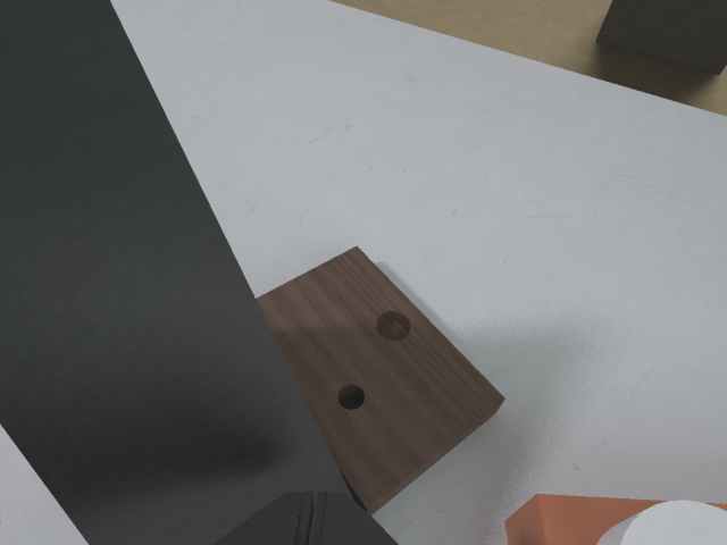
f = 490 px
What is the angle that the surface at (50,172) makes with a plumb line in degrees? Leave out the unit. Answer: 40
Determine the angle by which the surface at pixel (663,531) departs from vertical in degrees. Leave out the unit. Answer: 90
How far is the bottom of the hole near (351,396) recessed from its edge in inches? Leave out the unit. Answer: 0.5
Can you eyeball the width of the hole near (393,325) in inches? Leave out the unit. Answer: 0.6
